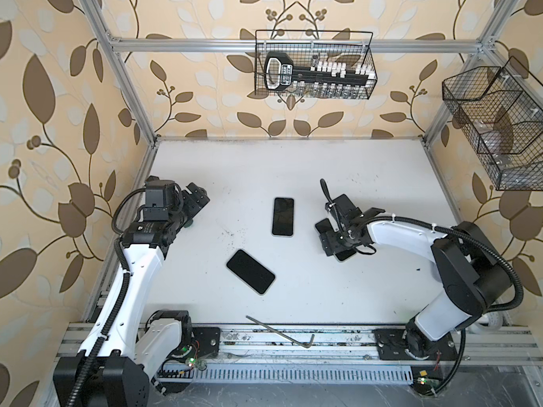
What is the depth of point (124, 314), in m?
0.433
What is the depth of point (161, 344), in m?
0.557
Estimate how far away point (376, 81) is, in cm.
83.9
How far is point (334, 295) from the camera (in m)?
0.893
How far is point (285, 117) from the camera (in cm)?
118.3
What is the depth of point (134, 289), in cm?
46.3
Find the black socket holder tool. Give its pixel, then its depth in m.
(324, 79), 0.846 m
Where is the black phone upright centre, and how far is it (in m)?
(283, 215), 0.987 m
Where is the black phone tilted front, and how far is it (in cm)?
(253, 273), 86.9 cm
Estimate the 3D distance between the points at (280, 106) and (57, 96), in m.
0.706
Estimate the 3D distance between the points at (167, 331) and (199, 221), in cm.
41.8
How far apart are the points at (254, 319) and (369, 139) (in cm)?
83.8
